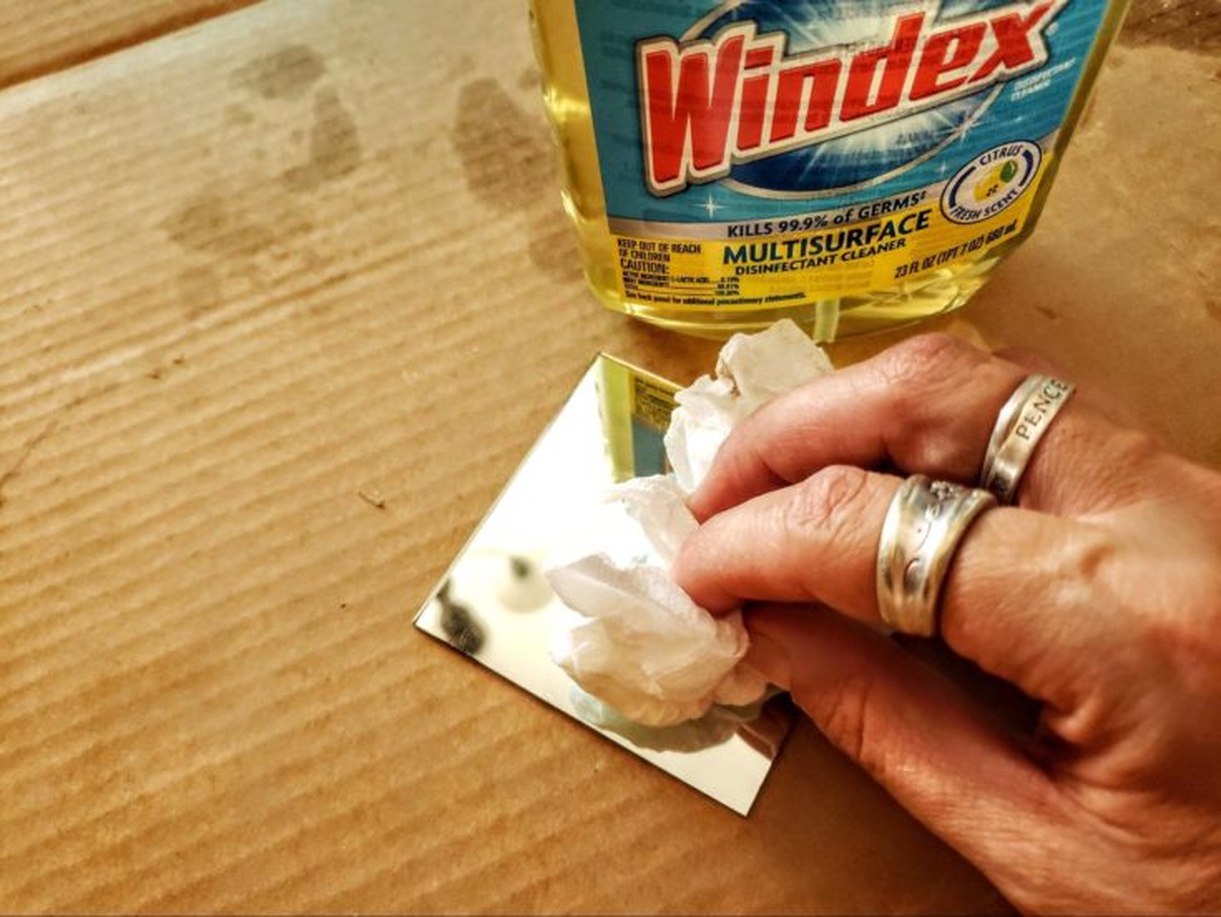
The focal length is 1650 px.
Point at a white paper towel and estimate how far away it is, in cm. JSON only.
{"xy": [640, 590], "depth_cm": 28.9}
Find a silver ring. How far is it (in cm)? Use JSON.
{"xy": [922, 549], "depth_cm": 24.9}
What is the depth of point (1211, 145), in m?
0.37
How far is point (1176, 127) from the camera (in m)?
0.37
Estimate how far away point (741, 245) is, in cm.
32.2
